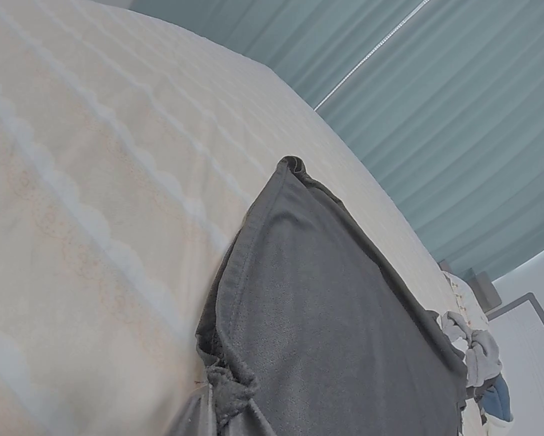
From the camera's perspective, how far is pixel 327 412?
145mm

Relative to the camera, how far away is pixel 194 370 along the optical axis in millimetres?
113

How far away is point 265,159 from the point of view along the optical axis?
35.7 cm

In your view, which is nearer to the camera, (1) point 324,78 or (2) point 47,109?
(2) point 47,109

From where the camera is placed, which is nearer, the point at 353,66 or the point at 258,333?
the point at 258,333

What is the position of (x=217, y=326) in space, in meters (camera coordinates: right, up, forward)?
(-0.027, -0.056, 0.125)

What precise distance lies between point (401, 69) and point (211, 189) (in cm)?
161.3

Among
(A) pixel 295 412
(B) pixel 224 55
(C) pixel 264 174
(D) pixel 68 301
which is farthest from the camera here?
(B) pixel 224 55

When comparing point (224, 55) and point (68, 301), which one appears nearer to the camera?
point (68, 301)

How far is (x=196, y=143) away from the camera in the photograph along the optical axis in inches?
10.04

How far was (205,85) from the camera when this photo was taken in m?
0.400

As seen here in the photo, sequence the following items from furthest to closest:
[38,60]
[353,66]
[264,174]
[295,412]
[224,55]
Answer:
[353,66]
[224,55]
[264,174]
[38,60]
[295,412]

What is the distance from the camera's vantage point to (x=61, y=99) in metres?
0.157

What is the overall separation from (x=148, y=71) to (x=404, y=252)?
75.2 centimetres

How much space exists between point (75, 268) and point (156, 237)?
0.180ft

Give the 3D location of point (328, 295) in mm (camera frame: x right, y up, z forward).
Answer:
(55, -71, 239)

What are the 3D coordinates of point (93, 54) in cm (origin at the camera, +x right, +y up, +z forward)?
(-19.1, 19.9, 23.2)

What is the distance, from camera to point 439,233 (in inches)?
64.27

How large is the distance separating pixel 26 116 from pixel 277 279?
0.723 ft

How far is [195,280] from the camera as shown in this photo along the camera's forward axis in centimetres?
15.0

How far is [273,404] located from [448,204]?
182.5 cm

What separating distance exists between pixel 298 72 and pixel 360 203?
3.973 feet

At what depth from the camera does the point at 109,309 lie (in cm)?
10.1
